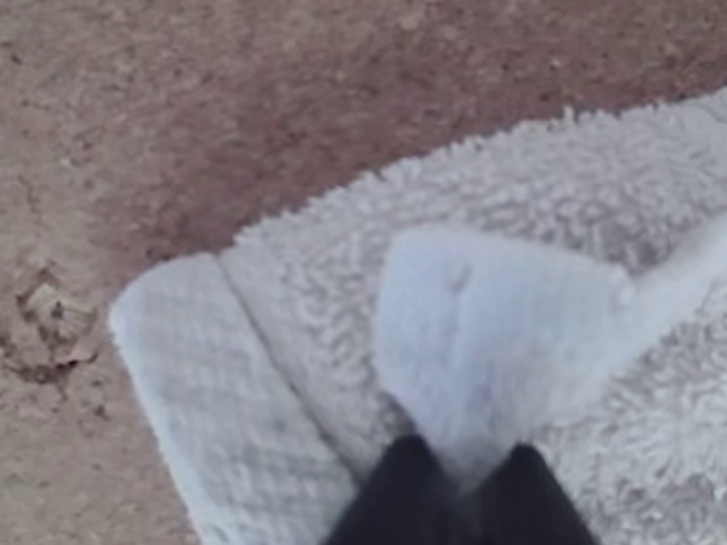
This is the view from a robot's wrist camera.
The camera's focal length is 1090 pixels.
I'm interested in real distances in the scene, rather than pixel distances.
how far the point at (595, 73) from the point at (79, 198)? Close to 6.0 centimetres.
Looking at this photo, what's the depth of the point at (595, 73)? The camera is 12.1 centimetres from the point at (595, 73).
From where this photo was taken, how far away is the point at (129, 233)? Maybe 11.8 centimetres.
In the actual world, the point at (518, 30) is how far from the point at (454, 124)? Looks like 1.3 centimetres.
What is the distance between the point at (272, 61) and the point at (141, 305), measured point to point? Best guess: 3.0 centimetres.
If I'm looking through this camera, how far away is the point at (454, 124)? That's 12.0 centimetres.
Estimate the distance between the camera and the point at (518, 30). 11.8 centimetres from the camera.
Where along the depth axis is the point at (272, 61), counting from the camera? 11.6 centimetres, roughly.
